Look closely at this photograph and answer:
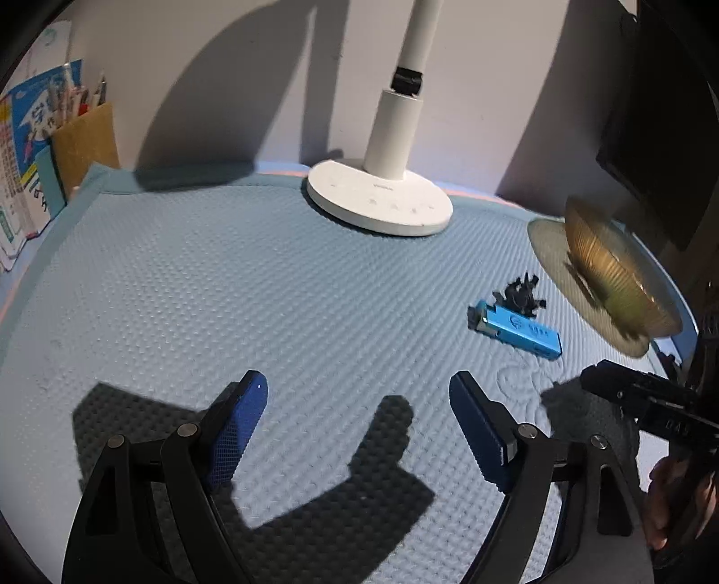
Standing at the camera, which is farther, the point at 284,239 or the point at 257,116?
the point at 257,116

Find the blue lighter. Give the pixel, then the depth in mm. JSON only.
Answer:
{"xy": [517, 328], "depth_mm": 177}

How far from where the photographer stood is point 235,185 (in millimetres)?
248

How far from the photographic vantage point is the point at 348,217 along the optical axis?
0.750 ft

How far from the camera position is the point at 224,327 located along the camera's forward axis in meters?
0.147

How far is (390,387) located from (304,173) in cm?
26.3

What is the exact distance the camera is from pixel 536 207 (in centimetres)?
43.8

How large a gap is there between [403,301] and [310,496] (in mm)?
135

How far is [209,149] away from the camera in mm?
290

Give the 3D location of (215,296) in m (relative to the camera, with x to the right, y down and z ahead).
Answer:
(-0.090, -0.003, 0.160)

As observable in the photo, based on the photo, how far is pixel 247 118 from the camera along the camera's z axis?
0.273 meters

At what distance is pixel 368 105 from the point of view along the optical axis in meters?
0.287

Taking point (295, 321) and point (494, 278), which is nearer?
point (295, 321)

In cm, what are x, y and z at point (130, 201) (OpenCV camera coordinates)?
(-23.8, -10.4, 20.4)

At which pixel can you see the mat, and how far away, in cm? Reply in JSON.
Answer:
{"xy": [224, 291], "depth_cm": 16.4}

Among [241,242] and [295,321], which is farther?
[241,242]

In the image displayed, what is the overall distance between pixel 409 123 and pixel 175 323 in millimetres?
279

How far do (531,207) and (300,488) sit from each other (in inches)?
22.17

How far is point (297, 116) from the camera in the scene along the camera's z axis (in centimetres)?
28.6
